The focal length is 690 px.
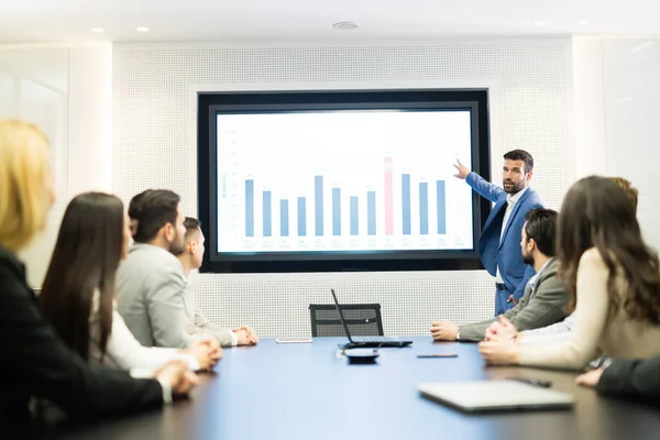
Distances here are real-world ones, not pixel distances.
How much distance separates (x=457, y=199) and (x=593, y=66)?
5.05 feet

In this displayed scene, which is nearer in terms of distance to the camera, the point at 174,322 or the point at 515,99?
the point at 174,322

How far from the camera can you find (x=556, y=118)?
17.4ft

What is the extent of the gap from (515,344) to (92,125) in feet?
13.9

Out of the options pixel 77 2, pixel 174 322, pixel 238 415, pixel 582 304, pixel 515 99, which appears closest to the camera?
pixel 238 415

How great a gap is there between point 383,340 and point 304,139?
2766 millimetres

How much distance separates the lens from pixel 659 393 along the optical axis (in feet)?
4.78

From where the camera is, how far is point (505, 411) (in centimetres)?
136

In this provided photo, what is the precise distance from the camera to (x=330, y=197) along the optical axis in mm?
5367

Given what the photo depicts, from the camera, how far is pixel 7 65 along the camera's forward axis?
549 centimetres

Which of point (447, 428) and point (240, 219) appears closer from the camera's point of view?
point (447, 428)

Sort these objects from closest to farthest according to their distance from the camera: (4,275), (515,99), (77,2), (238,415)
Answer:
(4,275) → (238,415) → (77,2) → (515,99)

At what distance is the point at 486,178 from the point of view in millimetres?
5387

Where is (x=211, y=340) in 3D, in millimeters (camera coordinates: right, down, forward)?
(-381, 388, 2221)

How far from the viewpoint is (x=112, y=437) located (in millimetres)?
1160

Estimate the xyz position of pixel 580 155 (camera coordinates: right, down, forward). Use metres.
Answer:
(1.98, -0.51, 5.44)

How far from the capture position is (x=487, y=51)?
5.36 metres

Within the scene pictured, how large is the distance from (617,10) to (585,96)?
2.84ft

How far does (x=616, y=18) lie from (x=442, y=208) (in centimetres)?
184

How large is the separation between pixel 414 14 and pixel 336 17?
0.54 meters

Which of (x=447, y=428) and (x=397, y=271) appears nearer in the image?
(x=447, y=428)

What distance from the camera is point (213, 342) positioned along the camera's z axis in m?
2.21

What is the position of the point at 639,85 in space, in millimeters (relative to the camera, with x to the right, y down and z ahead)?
(2426, -1056, 5398)
